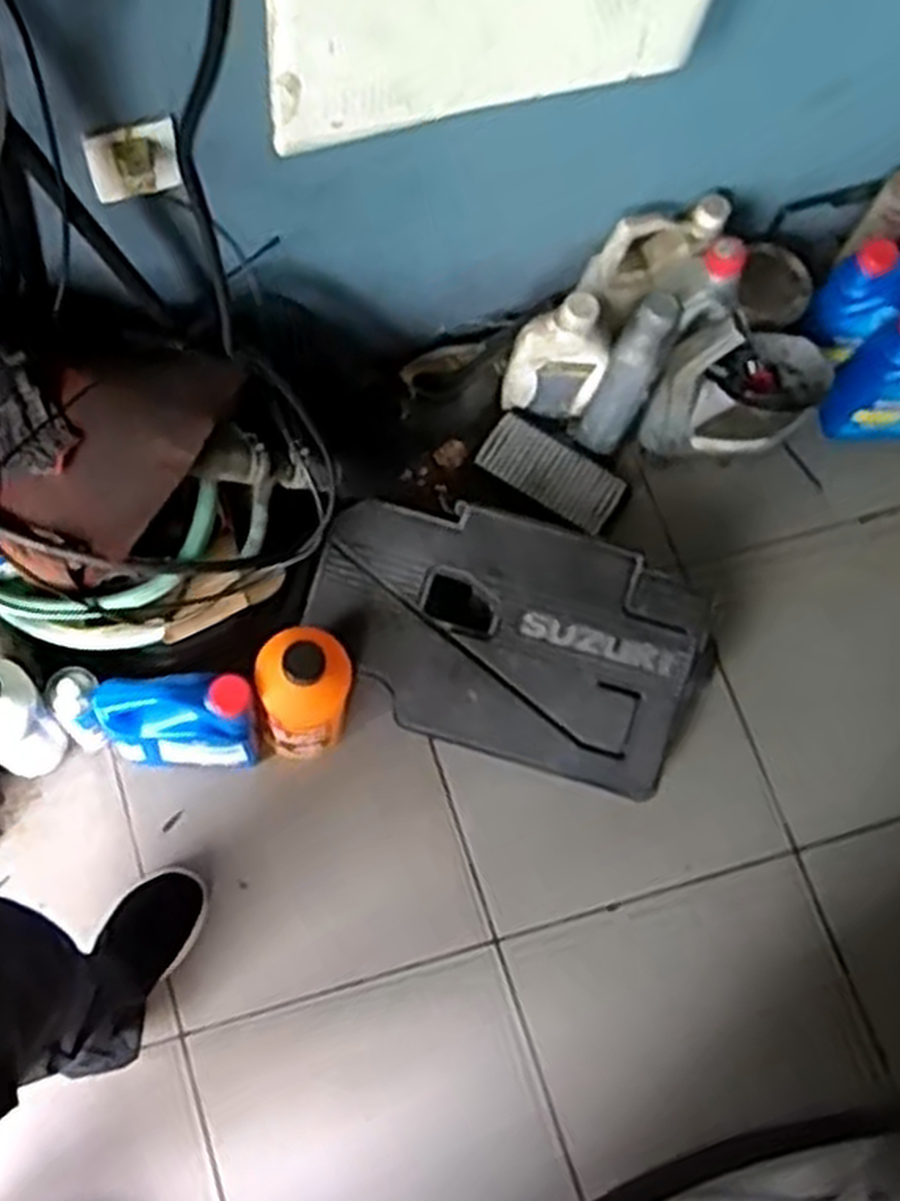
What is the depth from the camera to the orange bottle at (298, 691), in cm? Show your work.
Edge pixels: (303, 626), (303, 757)
Actual span across the view ≈ 16.0 cm
Span in the image = 757 - 626 = 131 px
Focal length ≈ 1090 px
Depth = focal length × actual span / span in the image = 1090 × 16.0 / 131 = 133.1 cm
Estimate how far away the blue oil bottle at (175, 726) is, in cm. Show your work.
Edge pixels: (94, 719), (257, 714)
Actual span across the view ≈ 20.2 cm
Span in the image = √((257 - 94)² + (719 - 714)²) = 163 px
Depth = focal length × actual span / span in the image = 1090 × 20.2 / 163 = 135.1 cm
